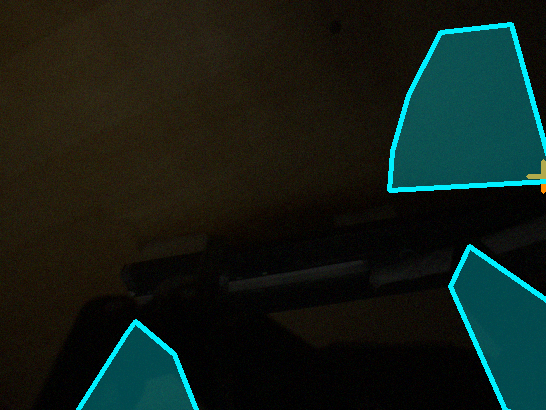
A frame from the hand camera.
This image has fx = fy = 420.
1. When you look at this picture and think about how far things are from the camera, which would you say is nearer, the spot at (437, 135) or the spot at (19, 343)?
the spot at (437, 135)
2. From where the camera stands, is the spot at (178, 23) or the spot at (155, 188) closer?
the spot at (178, 23)
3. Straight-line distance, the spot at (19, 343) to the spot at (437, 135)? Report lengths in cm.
about 47.7 cm
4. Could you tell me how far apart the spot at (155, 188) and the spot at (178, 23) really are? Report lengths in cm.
about 13.8 cm
